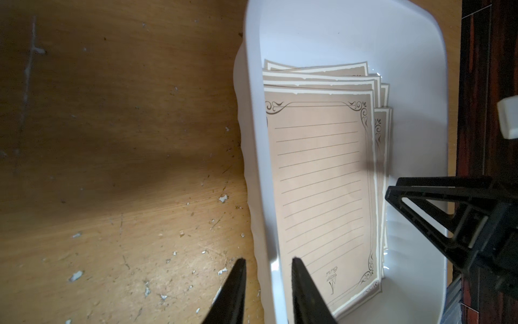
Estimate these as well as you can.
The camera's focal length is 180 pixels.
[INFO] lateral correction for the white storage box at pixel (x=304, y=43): right
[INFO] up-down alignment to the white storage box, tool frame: up 105 mm
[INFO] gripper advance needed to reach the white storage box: 127 mm
